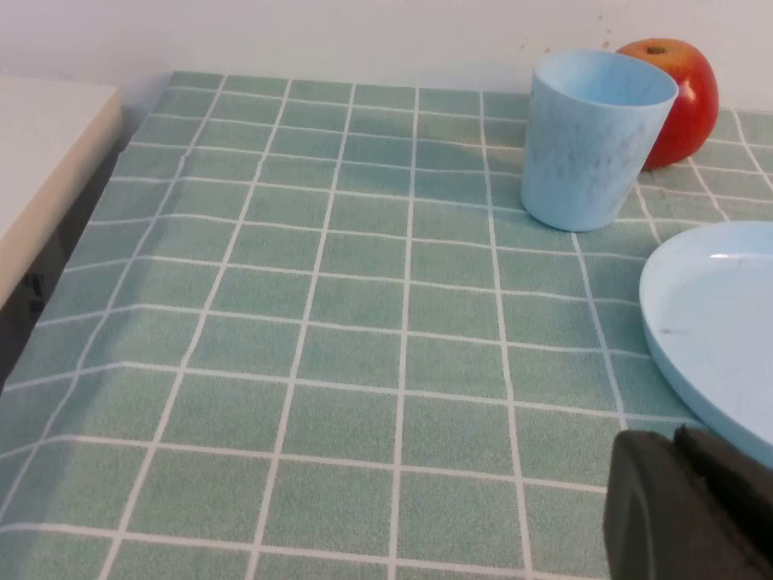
Would the robot find the cup narrow enough for its fingers, which open to 14 centimeters? Yes or no?
yes
Right or left: which way would the plate at pixel x=707, y=280 need to move to be horizontally centred in the frame?
left
Looking at the frame, which way is the plate at pixel x=707, y=280 from the shiny apple, up or down?
down
Ignoring left and right, is the cup up or down from the plate at pixel x=707, y=280 in the picture?
up
In which horizontal direction must the cup be translated to be centred in the frame?
left
